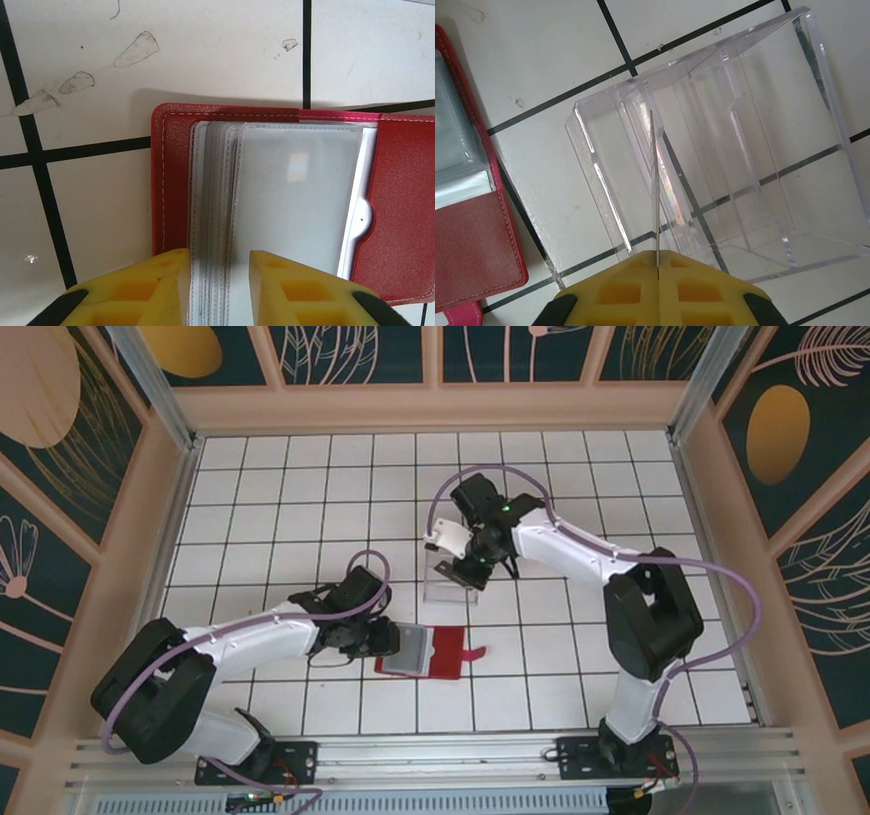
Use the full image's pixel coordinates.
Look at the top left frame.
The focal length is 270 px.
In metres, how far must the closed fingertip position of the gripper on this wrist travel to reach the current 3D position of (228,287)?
0.013

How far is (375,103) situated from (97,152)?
121 millimetres

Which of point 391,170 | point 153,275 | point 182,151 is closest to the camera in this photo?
point 153,275

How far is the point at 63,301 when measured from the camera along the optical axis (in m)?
0.059

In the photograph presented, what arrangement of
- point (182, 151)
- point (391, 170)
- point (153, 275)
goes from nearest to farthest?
1. point (153, 275)
2. point (182, 151)
3. point (391, 170)

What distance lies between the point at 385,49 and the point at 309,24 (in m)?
0.043

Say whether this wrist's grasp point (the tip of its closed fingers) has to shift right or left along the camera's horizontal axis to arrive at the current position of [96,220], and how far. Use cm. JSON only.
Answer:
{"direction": "left", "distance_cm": 4.3}

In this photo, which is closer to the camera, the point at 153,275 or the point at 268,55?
the point at 153,275

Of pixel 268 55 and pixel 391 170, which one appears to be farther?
pixel 391 170

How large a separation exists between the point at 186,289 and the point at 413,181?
0.121 m

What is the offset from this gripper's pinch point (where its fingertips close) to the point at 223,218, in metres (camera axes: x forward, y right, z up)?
(-0.008, 0.001, 0.017)

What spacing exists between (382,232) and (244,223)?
0.090m

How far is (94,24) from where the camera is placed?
0.079 metres

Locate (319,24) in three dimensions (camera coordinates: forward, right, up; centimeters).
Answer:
(10.5, 4.1, 5.5)

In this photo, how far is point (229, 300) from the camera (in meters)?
0.103

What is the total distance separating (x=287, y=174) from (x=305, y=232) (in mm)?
26

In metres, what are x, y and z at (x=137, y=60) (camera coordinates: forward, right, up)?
(0.086, -0.025, 0.033)

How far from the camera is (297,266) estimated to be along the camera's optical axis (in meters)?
0.076

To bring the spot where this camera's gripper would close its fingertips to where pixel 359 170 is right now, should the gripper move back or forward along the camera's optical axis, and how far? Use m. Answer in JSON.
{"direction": "forward", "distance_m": 0.030}

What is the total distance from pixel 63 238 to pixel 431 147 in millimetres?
165

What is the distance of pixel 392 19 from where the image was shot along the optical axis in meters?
0.117

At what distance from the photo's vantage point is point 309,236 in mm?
101

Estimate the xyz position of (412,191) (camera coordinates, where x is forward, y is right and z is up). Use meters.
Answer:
(0.133, 0.099, -0.014)

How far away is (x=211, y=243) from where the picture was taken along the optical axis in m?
0.093

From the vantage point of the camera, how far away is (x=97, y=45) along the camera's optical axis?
8.1 centimetres

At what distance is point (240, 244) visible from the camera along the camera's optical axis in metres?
0.091

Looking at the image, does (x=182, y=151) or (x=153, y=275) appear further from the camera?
(x=182, y=151)
